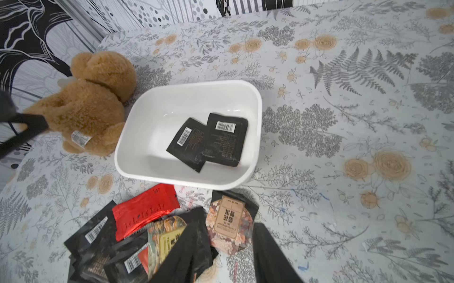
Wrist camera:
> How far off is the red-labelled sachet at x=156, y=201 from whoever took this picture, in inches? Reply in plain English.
The range from the camera to the red-labelled sachet at x=156, y=201 is 10.4in.
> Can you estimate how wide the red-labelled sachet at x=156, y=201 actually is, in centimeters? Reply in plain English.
The real width of the red-labelled sachet at x=156, y=201 is roughly 4.8cm.
